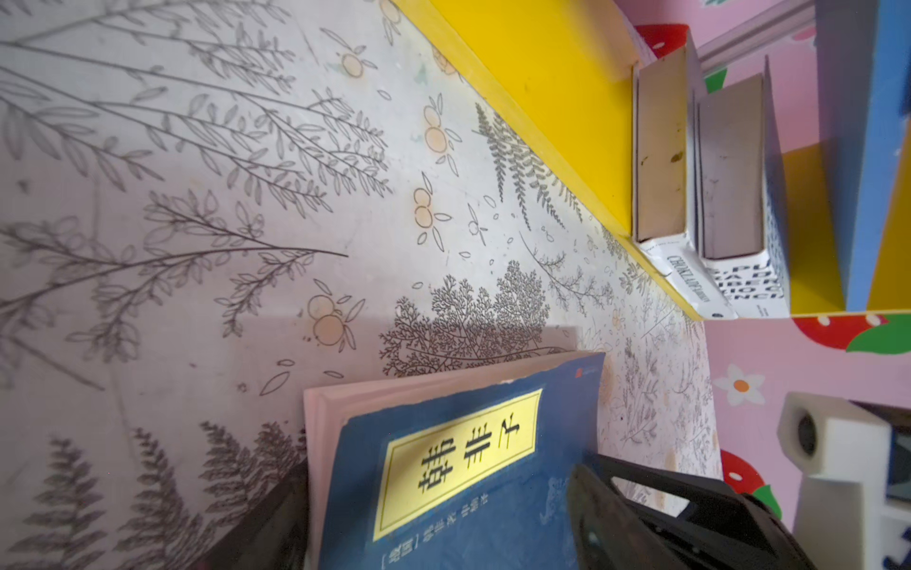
If this photo were mirrored by mistake, on which side of the white book located at (741, 214) would the yellow label located at (444, 458) appear, left or right?
right

Where should a highlight box go to cover the white book located at (741, 214), right or left?
right

